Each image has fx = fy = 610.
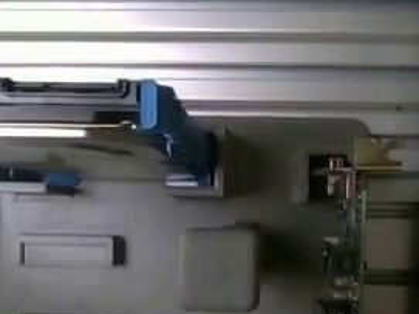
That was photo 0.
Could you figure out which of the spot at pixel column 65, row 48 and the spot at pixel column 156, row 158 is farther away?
the spot at pixel column 65, row 48
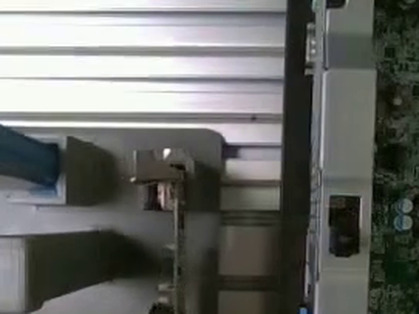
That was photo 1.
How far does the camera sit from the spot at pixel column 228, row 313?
about 0.359 m
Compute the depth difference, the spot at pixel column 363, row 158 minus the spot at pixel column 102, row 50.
about -0.195 m
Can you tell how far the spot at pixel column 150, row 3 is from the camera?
about 0.386 m
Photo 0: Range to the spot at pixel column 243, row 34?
about 0.367 m
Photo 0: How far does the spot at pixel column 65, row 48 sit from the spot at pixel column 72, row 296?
about 0.146 m
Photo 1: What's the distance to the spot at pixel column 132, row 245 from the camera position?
about 0.364 m
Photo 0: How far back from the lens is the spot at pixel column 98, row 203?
about 0.360 m
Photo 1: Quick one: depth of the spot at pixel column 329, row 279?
about 0.190 m
